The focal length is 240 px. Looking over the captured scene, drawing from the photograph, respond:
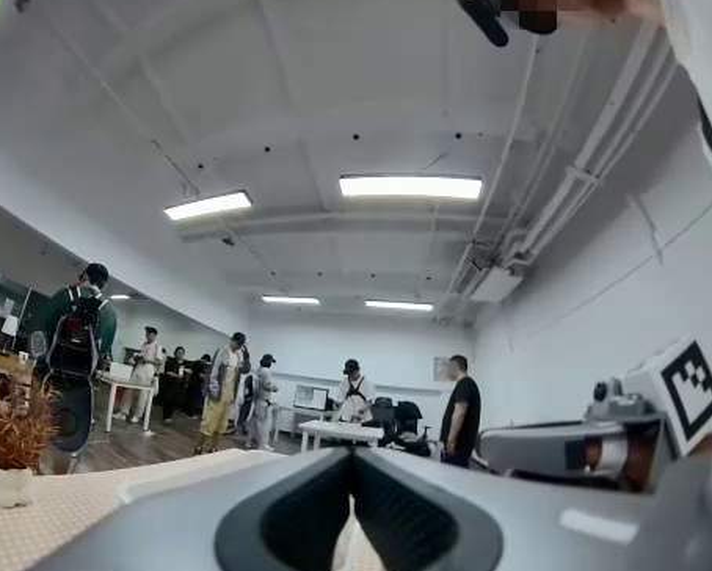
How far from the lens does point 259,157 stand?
105.59 inches

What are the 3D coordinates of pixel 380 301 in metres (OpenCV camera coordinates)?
(0.438, 0.289, 4.228)

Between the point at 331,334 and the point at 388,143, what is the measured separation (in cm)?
397.7

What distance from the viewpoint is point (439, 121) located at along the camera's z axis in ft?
7.102

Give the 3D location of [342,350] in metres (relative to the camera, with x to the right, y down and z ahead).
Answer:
(-0.292, 1.447, 5.112)

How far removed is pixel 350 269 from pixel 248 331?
2.982 m

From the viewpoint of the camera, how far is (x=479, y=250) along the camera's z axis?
3301mm

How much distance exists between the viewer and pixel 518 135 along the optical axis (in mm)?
2054

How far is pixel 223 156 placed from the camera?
2625 millimetres

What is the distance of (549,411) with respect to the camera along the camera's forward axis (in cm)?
212.0

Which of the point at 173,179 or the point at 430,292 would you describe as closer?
the point at 173,179

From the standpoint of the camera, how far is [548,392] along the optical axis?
2.250 metres

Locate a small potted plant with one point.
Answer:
(8,440)

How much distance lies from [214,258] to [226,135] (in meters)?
2.707

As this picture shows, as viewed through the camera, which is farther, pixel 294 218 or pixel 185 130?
pixel 294 218

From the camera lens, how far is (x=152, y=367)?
301.9 cm

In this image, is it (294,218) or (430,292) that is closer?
(294,218)

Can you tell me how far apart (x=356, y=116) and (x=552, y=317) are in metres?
3.170
